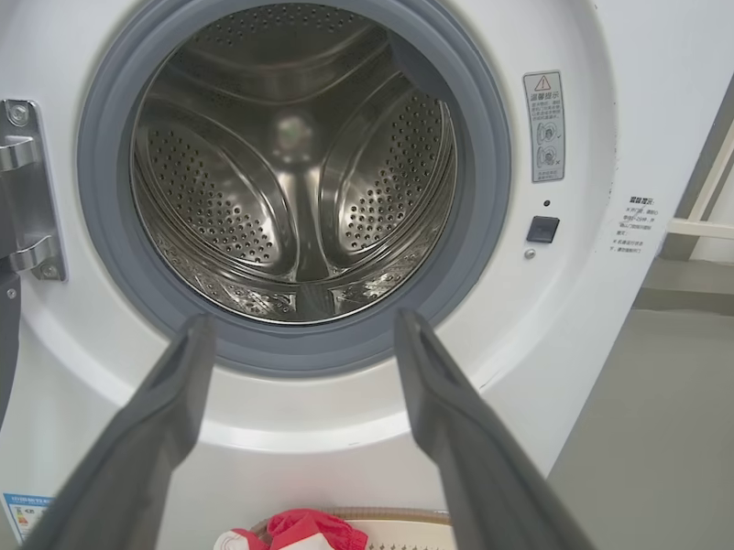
Prompt: Of the two, point (498, 210) and point (143, 28), which one is farther back?
Response: point (498, 210)

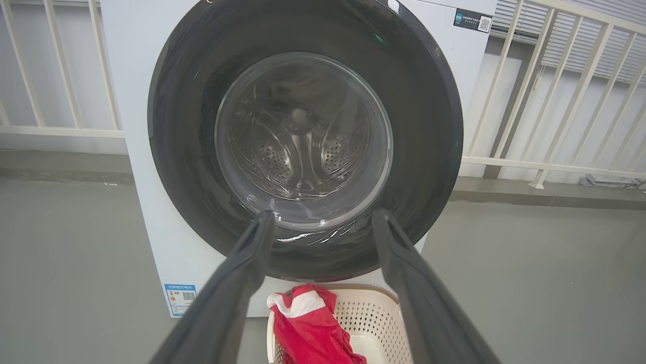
Prompt: Of the two, point (350, 303) and point (536, 169), which one is farther back?
Response: point (536, 169)

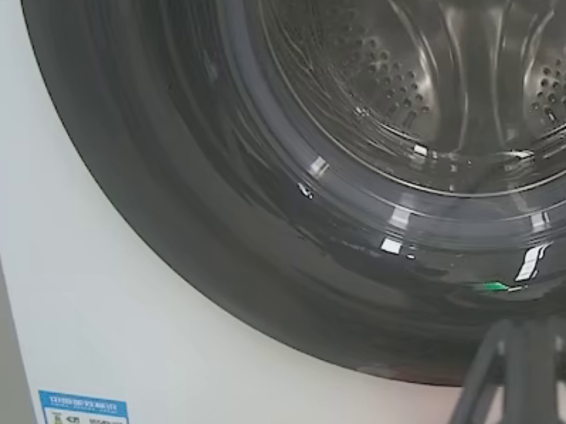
Prompt: Of the two, point (429, 58) and point (280, 410), which one is farther back?
Response: point (280, 410)

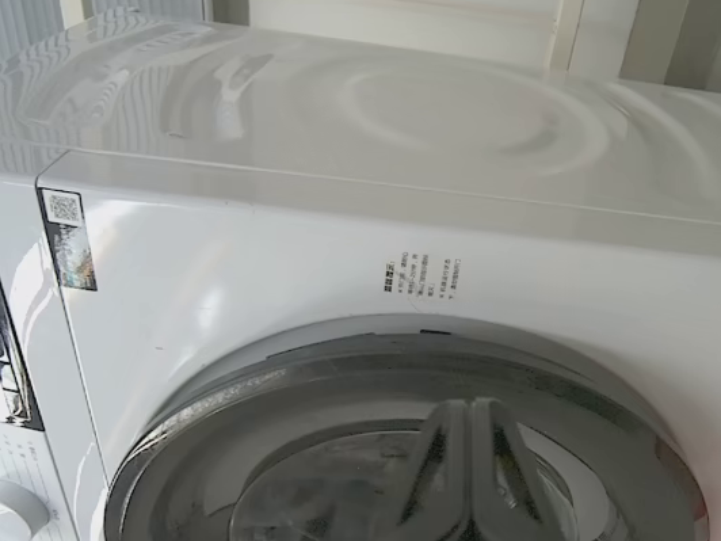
Prompt: Of the two, point (483, 124) and point (330, 213), which one is farther back?
Response: point (483, 124)

